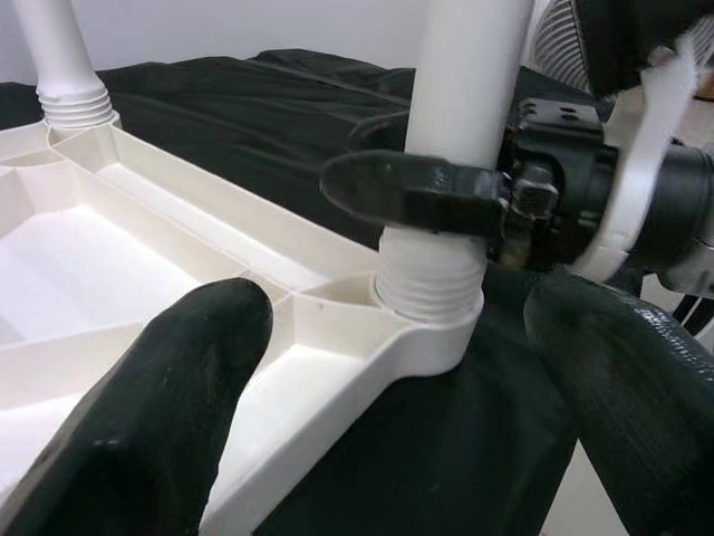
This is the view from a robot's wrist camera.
how far apart the socket at 438,347 and the point at 528,112
[cm] Digits only. 10.3
how far apart the point at 614,121 and the point at 372,79
[cm] Digits only. 45.6
how far apart the point at 212,235 and the point at 353,321
[cm] Digits only. 12.3
how far apart the point at 522,506 and the point at 301,478
[cm] Digits only. 8.2
Depth of the socket at 438,347 minus depth of the point at 301,478, in cm? Digits only. 3.6
